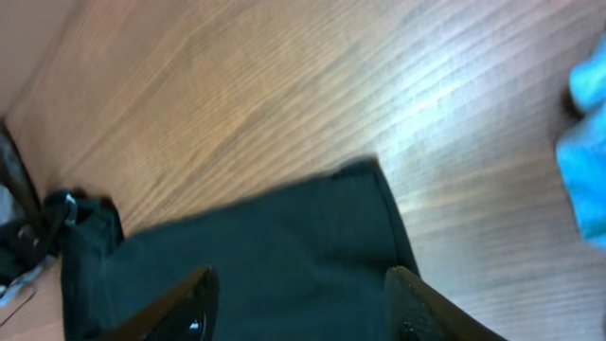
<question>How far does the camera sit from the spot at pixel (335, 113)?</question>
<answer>0.244 m.</answer>
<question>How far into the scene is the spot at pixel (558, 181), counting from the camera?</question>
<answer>0.181 m.</answer>
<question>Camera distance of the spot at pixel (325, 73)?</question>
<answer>0.244 m.</answer>
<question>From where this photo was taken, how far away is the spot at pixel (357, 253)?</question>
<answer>0.252 m.</answer>
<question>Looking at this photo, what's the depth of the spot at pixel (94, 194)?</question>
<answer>0.443 m.</answer>
